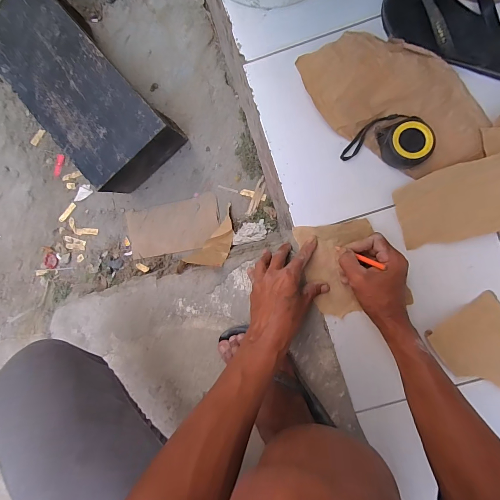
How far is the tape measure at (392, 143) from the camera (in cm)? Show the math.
Endpoints: (356, 136), (435, 148)
Physical size ≈ 12.4 cm
Apparent size = √((435 − 356)² + (148 − 136)²) = 80 px
Focal length ≈ 310 px
Depth = focal length × physical size ÷ apparent size = 310 × 12.4 ÷ 80 = 48.0 cm
